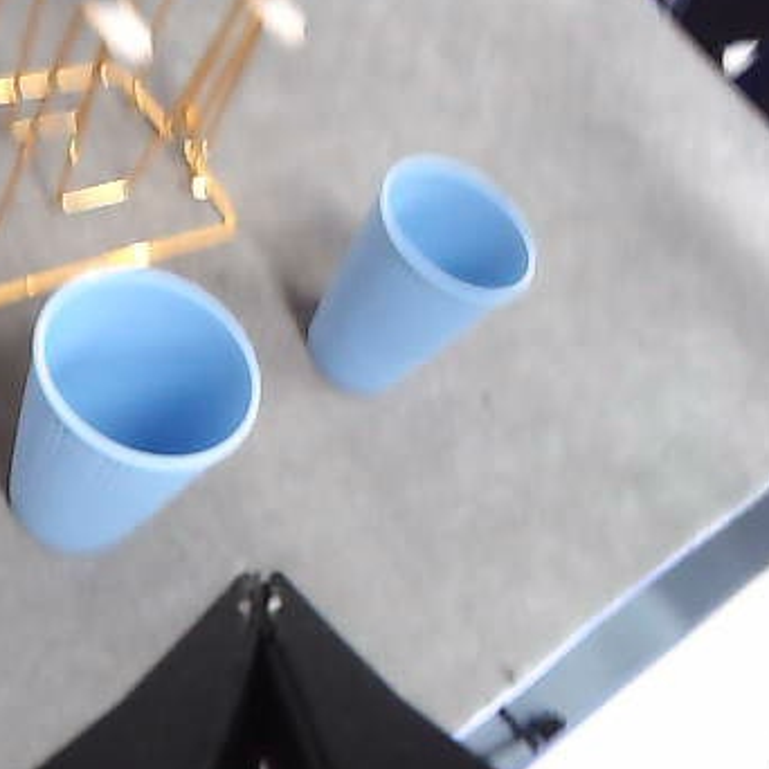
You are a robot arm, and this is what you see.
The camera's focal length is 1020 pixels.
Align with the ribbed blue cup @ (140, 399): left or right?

Left.

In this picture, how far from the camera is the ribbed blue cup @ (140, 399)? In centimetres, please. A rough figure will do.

Around 43 centimetres.

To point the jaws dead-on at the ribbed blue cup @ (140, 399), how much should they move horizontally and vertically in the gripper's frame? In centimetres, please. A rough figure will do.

Left 5 centimetres, then down 8 centimetres.

